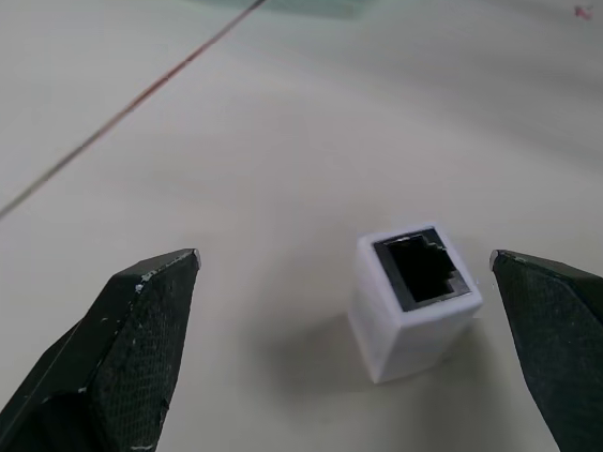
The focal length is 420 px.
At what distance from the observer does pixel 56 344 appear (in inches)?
2.48

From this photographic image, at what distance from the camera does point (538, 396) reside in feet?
0.265

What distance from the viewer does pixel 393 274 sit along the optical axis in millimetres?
91

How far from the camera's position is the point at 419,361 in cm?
9.9

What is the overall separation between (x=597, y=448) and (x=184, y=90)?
169 mm

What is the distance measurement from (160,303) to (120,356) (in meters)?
0.016

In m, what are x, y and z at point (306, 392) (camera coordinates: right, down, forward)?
(0.001, 0.040, 0.102)

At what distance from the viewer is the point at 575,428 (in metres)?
0.069

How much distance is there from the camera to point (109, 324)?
0.064 meters

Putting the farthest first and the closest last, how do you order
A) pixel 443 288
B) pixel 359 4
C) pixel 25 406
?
pixel 359 4 → pixel 443 288 → pixel 25 406

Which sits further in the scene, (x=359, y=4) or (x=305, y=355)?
(x=359, y=4)

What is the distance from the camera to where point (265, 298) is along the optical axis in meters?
0.114

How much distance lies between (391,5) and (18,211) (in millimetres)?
182

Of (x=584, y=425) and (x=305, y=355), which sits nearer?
(x=584, y=425)

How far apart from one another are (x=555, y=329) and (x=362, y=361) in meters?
0.046

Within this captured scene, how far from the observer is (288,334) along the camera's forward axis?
0.109 metres

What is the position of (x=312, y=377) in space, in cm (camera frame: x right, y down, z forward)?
(0.3, 3.8, 10.4)

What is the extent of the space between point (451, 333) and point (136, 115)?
0.454 feet

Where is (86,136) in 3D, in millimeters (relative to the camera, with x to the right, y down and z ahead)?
(-80, -33, 158)

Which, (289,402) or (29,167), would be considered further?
(29,167)

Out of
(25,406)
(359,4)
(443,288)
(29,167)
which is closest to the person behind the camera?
(25,406)

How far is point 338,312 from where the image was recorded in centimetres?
11.3

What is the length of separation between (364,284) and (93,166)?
0.357ft
